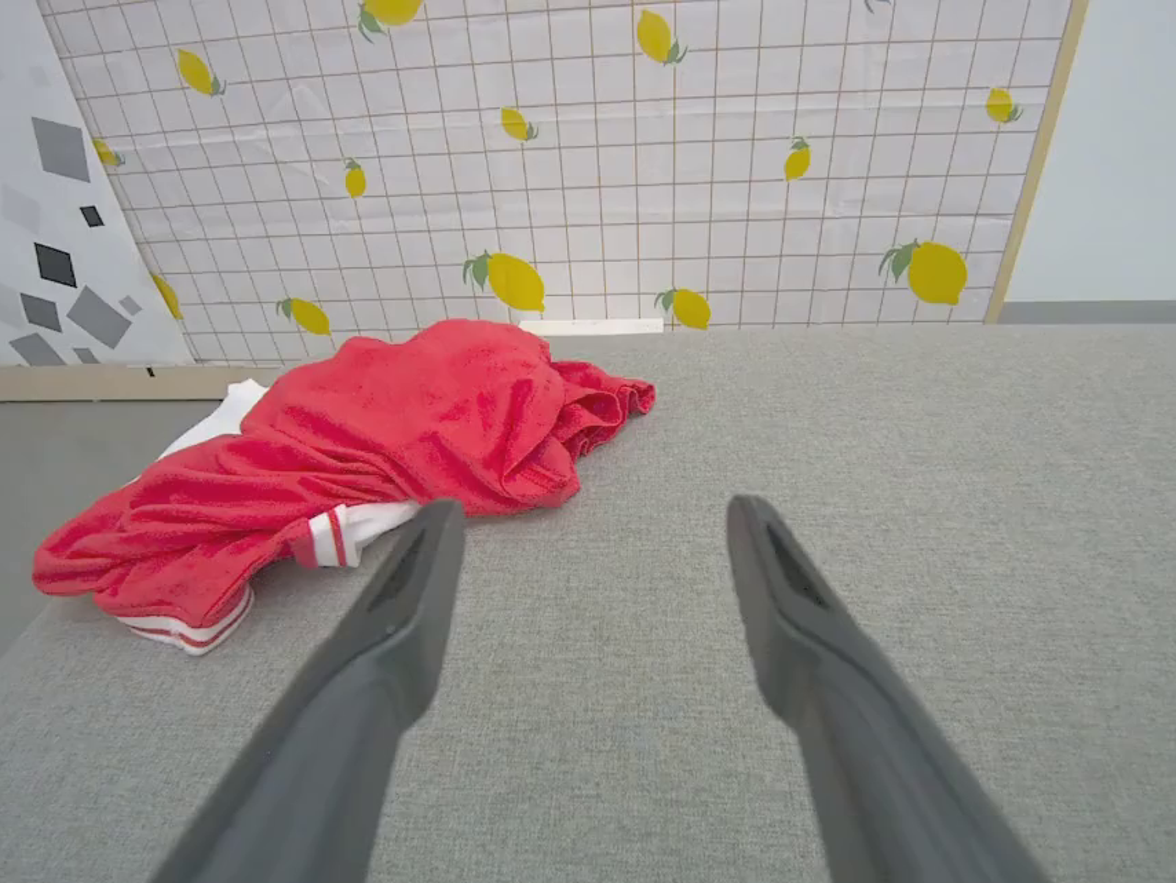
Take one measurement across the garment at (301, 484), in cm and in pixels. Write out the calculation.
True size: about 28.9 cm
Edge pixels: (43, 592), (590, 365)
Size in pixels = sqrt((590 - 43)^2 + (592 - 365)^2) = 592 px
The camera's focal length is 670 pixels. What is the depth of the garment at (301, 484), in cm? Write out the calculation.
Depth = focal length * true size / size in pixels = 670 * 28.9 / 592 = 32.7 cm
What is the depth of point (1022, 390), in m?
0.366
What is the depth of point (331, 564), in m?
0.282
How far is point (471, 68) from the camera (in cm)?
80.6
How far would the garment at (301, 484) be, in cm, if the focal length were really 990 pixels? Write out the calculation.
Depth = focal length * true size / size in pixels = 990 * 28.9 / 592 = 48.3 cm
